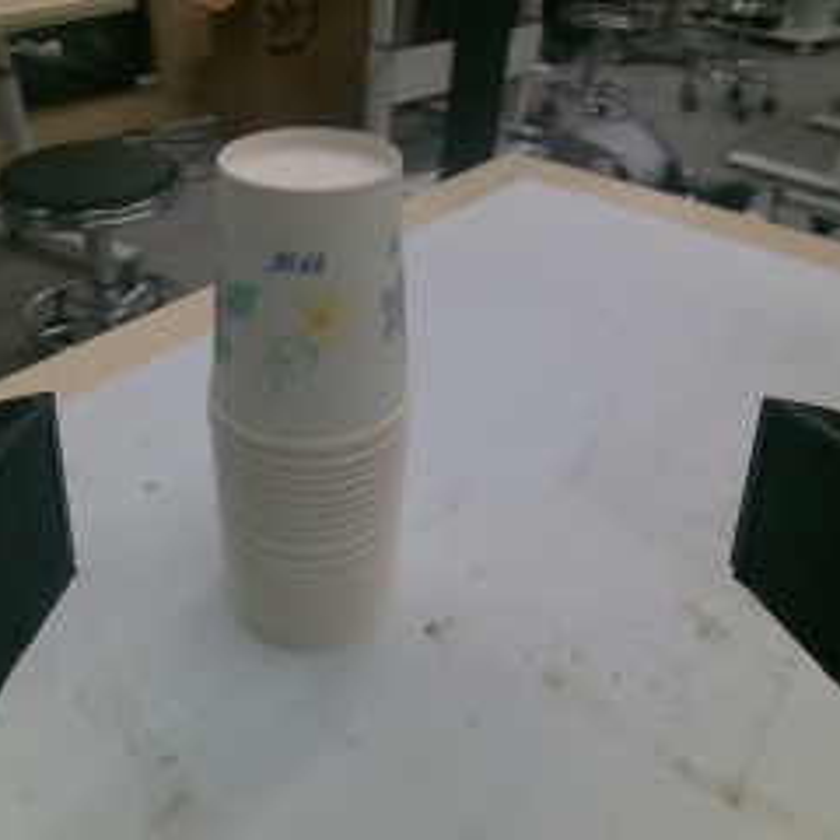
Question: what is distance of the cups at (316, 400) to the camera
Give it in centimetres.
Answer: 23.3 cm

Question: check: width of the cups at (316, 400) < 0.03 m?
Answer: No

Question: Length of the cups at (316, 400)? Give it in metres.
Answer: 0.194 m

